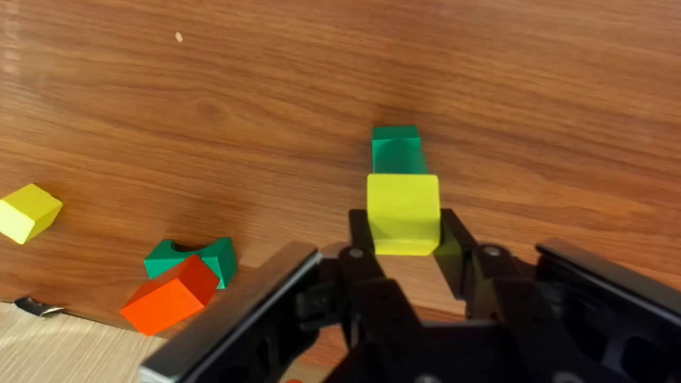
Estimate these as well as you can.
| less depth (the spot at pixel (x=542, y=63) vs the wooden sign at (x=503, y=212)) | wooden sign not found |
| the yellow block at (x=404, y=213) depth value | 16 centimeters |
